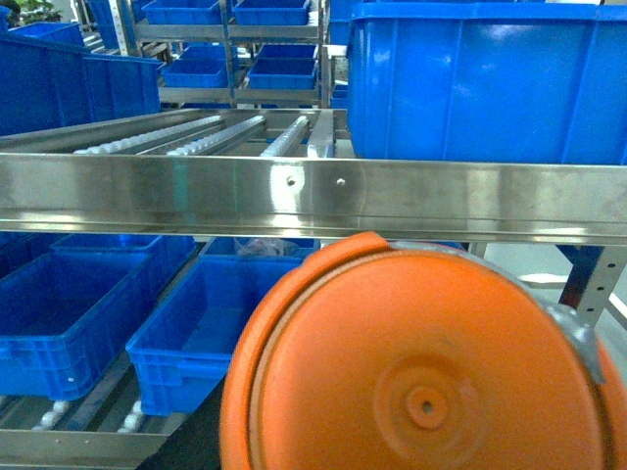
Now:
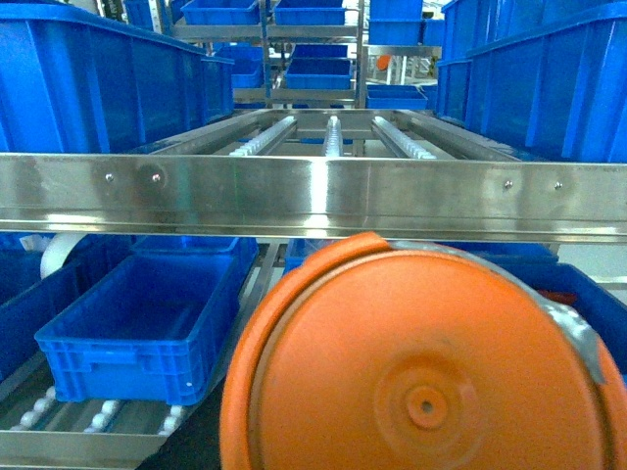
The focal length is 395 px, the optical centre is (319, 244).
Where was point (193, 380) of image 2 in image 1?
[75, 375]
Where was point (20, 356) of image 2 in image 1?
out of view
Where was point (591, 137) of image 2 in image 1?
[374, 135]
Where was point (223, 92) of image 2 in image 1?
[144, 93]
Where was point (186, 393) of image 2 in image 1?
[69, 388]
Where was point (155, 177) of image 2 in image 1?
out of view
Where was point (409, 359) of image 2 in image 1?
moved
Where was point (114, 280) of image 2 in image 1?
[23, 277]
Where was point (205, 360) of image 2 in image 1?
[93, 356]
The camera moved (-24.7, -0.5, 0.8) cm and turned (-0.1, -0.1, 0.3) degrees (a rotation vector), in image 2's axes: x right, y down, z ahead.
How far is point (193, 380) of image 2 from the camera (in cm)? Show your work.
In image 1: (75, 375)
Lens distortion: small
Without the rotation = (75, 375) rotated by (0.1, 0.1, -0.3) degrees = (77, 375)
Disparity in x = 77 − 193 = -116 px
Pixels from centre = 77 − 319 = -242 px
Depth = (focal length × move right − pixels from centre × move ahead) ÷ disparity = (395 × (-24.7) − (-242) × 0.8) ÷ (-116) = (-9756.5 − (-193.6)) ÷ (-116) = -9562.9 ÷ (-116) = 82.4 cm
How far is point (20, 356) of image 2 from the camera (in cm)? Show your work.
In image 1: out of view, so can't triangulate
Depth ≈ 94.5 cm
